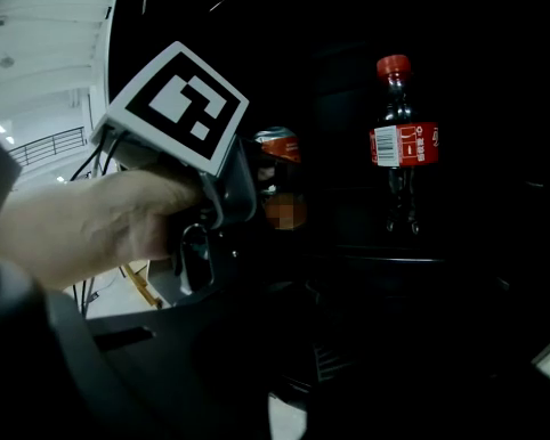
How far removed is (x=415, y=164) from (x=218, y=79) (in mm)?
165

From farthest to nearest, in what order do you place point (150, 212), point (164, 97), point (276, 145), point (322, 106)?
point (322, 106) → point (276, 145) → point (150, 212) → point (164, 97)

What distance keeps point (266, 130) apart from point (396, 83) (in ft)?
0.461

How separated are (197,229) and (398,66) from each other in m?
0.209

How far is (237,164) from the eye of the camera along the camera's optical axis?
120 mm

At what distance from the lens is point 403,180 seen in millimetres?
114

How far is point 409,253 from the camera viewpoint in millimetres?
118

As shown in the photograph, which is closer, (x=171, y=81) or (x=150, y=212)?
(x=171, y=81)

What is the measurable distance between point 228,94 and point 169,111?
0.045 meters

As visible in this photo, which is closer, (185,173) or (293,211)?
(185,173)

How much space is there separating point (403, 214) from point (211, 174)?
0.159m

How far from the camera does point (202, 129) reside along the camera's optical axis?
0.106 metres

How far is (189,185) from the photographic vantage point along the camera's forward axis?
12.2cm

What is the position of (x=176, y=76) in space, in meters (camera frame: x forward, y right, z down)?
(0.091, -0.073, -0.094)

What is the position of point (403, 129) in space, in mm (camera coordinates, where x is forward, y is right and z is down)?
(93, 92, -66)

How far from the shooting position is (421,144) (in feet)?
0.295

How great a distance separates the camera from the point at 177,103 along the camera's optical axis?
9.5cm

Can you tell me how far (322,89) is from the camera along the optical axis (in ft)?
0.900

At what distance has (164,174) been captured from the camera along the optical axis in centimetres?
11.5

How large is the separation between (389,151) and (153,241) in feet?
0.638

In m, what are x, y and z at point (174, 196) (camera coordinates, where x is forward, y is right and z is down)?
(0.119, -0.073, -0.015)

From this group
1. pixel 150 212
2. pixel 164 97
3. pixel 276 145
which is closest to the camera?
pixel 164 97

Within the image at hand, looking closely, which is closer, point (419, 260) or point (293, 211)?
point (419, 260)
